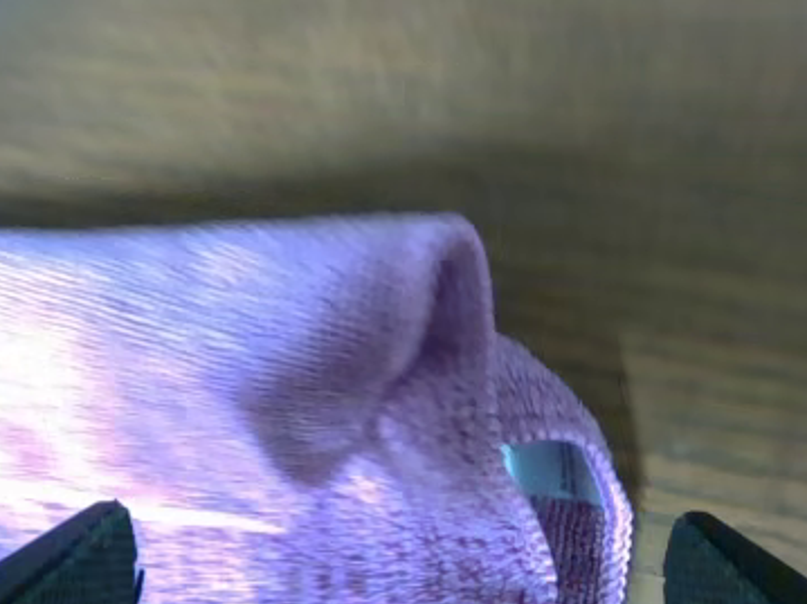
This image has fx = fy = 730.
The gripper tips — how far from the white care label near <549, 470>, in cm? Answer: Looks like 5.0 cm.
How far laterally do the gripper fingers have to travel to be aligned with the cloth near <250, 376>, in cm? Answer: Probably 2.8 cm left.
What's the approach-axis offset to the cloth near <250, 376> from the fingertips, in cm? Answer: The cloth near <250, 376>: 5.1 cm.
